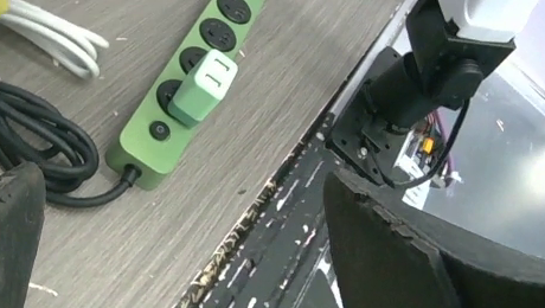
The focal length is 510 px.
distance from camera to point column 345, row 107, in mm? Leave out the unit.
533
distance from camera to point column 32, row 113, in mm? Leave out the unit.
315
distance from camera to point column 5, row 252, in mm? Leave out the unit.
110
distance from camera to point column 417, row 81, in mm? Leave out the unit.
501
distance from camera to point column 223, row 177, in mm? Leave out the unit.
414
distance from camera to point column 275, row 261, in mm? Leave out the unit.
408
